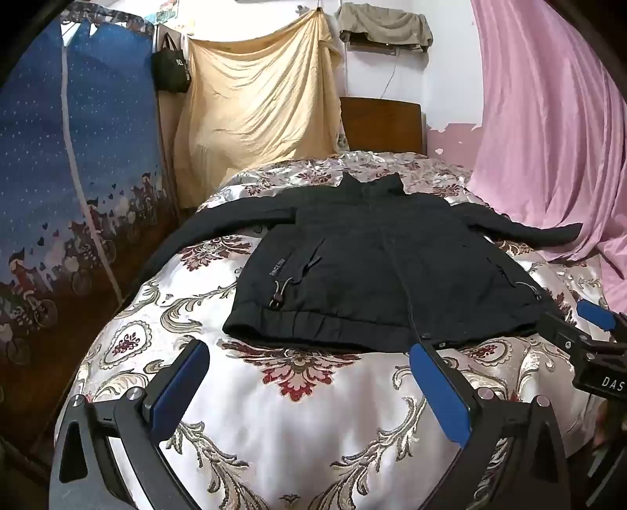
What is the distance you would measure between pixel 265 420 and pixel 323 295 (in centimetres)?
17.4

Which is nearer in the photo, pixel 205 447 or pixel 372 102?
pixel 205 447

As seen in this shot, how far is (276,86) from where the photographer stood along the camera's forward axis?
50.88 inches

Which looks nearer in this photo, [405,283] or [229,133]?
[405,283]

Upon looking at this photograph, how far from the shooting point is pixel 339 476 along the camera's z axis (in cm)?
11.6

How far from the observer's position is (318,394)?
16.7 cm

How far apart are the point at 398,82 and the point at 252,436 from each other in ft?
7.624

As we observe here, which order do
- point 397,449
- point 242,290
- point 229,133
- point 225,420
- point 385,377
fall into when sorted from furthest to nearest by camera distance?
point 229,133
point 242,290
point 385,377
point 225,420
point 397,449

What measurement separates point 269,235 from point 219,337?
0.273 meters

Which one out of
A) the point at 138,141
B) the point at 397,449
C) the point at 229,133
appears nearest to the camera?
the point at 397,449

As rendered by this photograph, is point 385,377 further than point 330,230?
No

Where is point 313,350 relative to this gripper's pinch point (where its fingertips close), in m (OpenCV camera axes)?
(0.004, 0.048, 0.120)

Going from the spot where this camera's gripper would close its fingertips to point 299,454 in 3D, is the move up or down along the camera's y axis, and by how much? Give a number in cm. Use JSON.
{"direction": "down", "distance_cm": 8.8}

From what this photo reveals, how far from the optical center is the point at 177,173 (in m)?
1.295

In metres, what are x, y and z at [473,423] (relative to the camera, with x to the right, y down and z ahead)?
(0.052, 0.047, 0.052)

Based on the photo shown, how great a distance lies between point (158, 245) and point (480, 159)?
166.8 cm

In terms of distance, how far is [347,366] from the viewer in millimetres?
192

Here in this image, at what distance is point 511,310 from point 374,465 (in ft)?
0.942

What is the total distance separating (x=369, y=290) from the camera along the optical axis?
31.4 cm

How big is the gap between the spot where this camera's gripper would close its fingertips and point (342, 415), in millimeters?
76

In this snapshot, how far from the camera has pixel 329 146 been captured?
167.2cm

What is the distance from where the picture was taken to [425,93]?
1.494m

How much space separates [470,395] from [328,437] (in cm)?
11.3

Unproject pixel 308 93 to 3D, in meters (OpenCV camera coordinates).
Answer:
(-0.011, -1.232, 1.329)

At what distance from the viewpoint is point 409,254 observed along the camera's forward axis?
410 mm

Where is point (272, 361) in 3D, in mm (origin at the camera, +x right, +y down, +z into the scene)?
(-33, 76, 197)

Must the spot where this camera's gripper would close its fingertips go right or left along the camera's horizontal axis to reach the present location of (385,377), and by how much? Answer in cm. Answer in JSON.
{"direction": "right", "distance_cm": 6.2}
